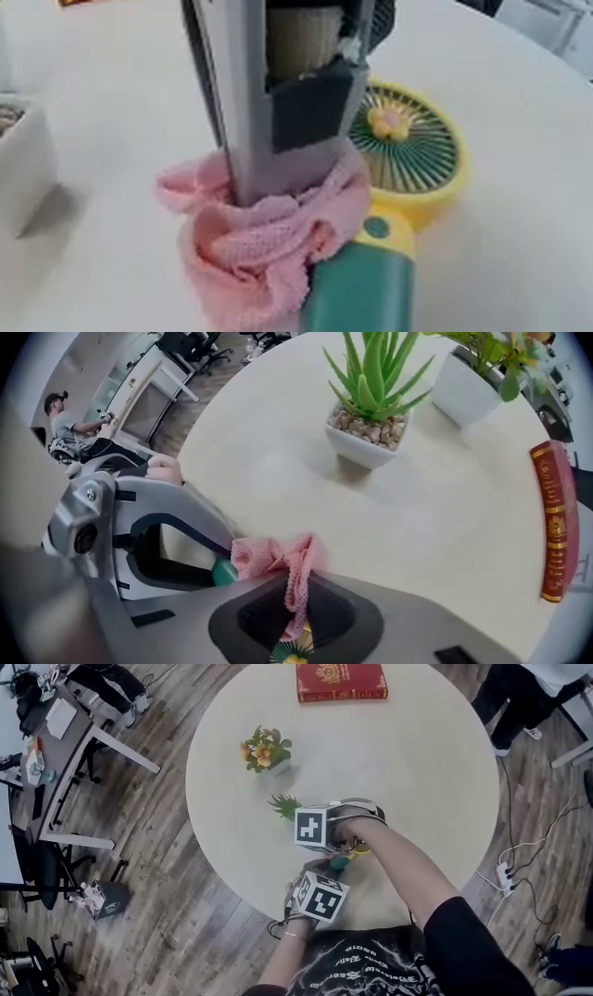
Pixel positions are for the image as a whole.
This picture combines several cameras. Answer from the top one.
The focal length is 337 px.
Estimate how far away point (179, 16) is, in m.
0.32
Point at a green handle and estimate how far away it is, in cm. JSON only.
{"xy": [351, 331], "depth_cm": 8.1}
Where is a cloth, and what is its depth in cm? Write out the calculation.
Position in the image: (259, 246)
Opposite edges: (183, 262), (368, 195)
Size in pixels = √((368 - 183)² + (262 - 195)²) = 197 px
Real size ≈ 6.4 cm
Distance = focal length · real size / size in pixels = 337 · 6.4 / 197 = 10.9 cm
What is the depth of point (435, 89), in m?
0.29
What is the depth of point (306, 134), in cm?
8.1
